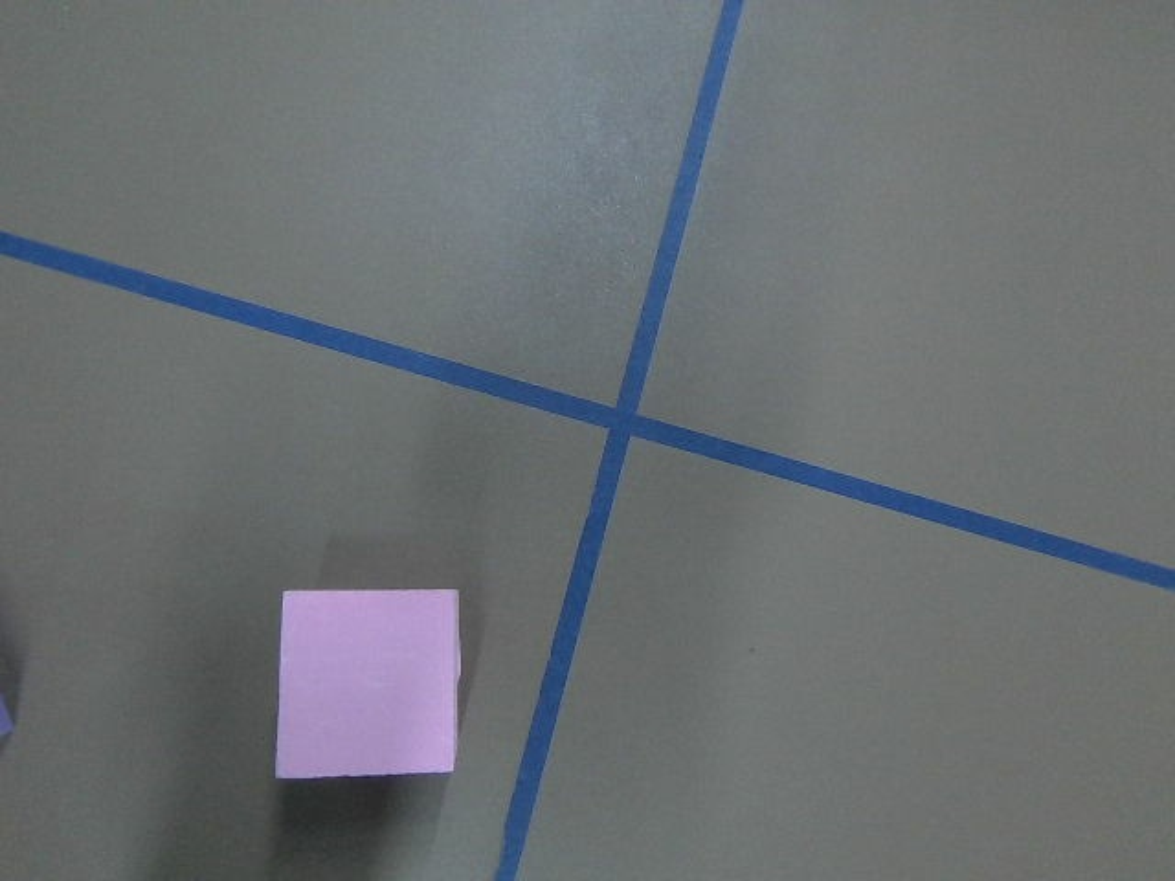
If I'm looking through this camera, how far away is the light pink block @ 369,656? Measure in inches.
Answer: 11.7 inches
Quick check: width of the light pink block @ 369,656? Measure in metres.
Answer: 0.060 metres
